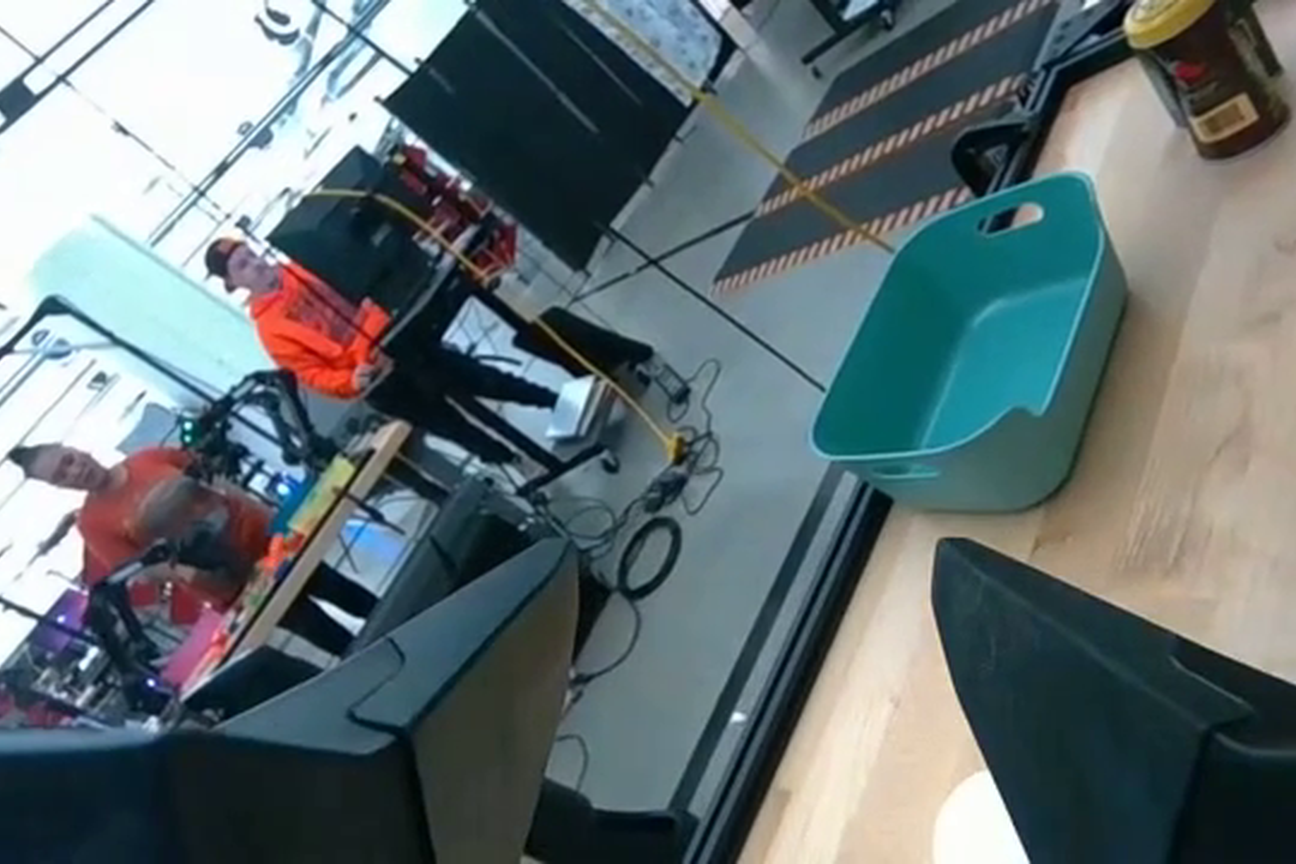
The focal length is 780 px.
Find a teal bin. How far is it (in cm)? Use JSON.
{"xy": [973, 349], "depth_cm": 54.8}
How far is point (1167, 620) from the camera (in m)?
0.339
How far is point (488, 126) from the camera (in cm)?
467.3
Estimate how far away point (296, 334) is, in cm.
284.9
